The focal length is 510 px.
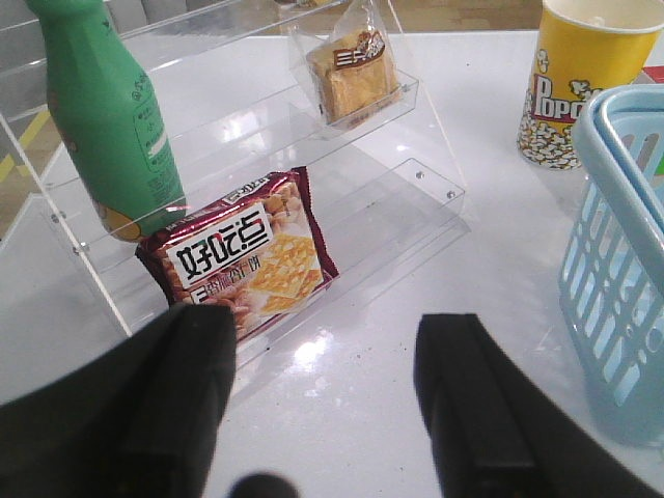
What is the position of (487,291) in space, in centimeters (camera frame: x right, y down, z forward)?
(14.5, 6.1, 48.1)

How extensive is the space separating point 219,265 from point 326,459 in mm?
164

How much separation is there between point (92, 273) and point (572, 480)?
1.133 feet

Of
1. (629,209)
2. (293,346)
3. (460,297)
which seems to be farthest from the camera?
(460,297)

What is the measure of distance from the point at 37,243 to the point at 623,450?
1.850ft

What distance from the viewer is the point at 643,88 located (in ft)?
1.227

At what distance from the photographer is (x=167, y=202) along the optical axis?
0.382 m

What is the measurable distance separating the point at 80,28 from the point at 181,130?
15.68 inches

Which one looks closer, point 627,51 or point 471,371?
point 471,371

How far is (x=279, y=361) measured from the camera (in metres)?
0.433

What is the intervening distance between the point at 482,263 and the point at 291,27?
289 millimetres

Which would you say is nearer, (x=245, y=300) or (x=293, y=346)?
(x=245, y=300)

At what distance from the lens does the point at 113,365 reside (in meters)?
0.086

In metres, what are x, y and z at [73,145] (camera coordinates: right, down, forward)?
(-0.168, -0.052, 0.332)

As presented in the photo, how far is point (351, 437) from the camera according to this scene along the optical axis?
389 mm

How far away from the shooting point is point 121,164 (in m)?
0.342

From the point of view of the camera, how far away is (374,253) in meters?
0.517

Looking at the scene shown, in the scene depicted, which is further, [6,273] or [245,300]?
[6,273]

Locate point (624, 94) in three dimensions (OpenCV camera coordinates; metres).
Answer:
(0.210, -0.095, 0.370)

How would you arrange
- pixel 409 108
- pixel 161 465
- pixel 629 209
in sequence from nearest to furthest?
pixel 161 465 → pixel 629 209 → pixel 409 108

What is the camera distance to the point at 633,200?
0.295m

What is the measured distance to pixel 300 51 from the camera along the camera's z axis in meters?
0.468

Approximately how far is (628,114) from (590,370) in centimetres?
20.2
